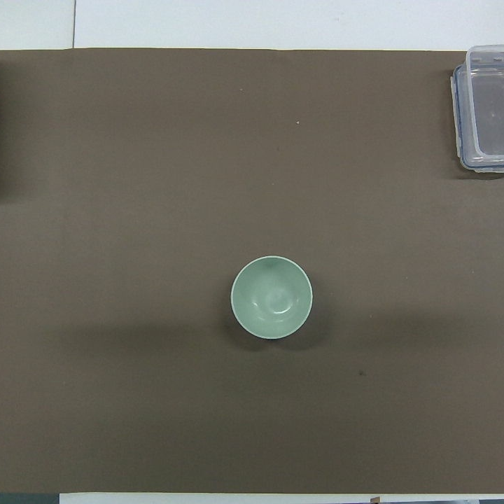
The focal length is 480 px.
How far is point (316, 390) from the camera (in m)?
0.83
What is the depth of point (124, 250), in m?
0.86
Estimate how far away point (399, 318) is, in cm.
84.5
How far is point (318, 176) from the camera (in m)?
0.88
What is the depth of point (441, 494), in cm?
81.3
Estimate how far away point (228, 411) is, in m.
0.83
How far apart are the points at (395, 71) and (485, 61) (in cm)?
16.7
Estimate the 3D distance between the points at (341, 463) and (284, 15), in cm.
82.5
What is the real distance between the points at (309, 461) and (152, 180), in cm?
56.7
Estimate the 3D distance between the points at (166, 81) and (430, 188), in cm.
52.6
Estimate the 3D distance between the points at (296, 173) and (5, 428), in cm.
66.8
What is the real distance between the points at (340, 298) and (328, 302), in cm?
2.3
